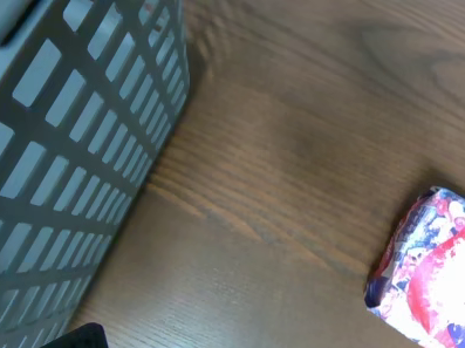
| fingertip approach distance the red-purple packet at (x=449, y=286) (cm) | 19 |
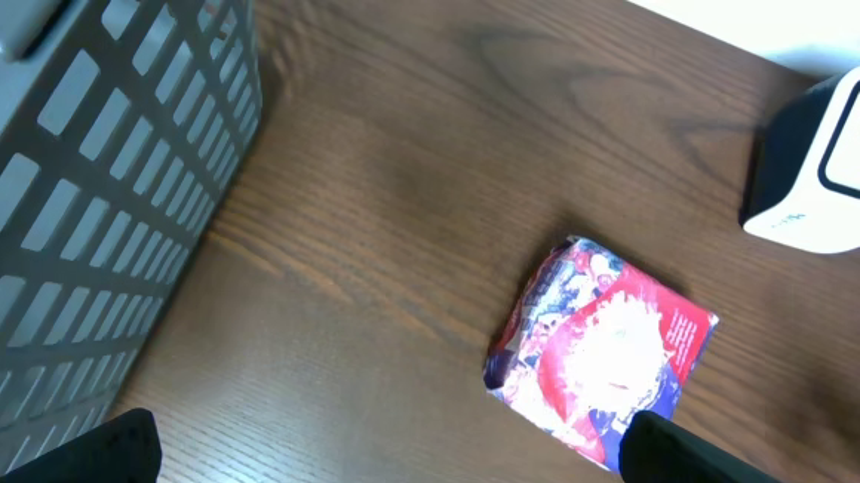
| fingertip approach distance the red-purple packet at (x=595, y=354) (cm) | 19 |
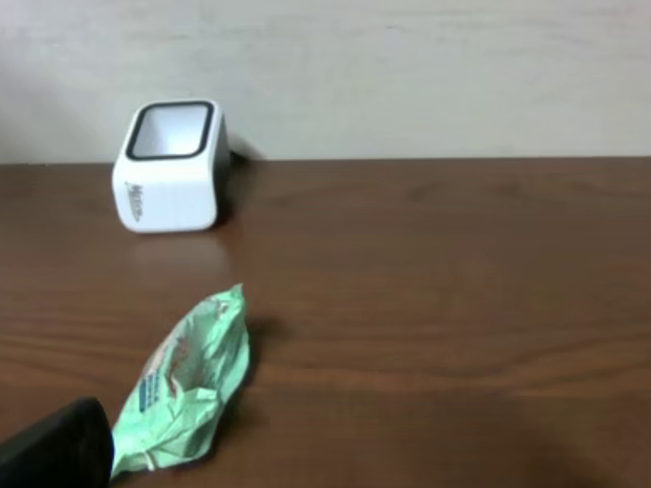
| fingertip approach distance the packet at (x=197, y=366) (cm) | 16 |
